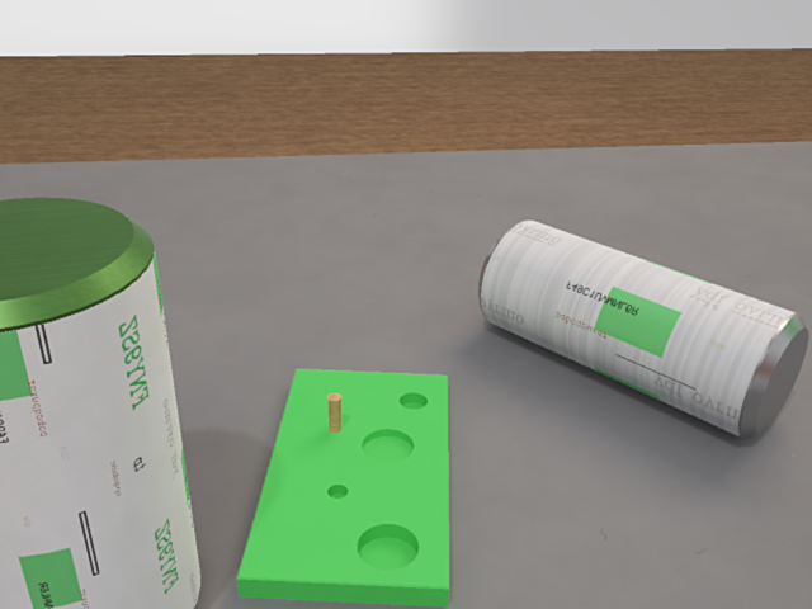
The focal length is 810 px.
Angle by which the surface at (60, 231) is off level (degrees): 0
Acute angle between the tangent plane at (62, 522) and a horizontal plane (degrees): 90
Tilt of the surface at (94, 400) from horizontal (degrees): 90
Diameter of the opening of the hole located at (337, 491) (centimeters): 0.7
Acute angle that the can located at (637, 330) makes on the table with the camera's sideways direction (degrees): 43
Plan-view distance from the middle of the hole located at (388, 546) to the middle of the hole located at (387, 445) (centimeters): 5.1
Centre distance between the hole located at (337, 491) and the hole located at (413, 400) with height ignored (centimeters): 6.0
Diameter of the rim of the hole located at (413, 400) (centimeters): 1.2
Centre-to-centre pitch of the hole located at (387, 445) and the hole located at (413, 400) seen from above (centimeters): 3.0
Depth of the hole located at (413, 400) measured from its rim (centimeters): 0.5
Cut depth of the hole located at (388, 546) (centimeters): 0.6
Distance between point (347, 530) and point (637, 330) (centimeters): 14.2
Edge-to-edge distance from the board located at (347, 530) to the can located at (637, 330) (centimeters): 4.4
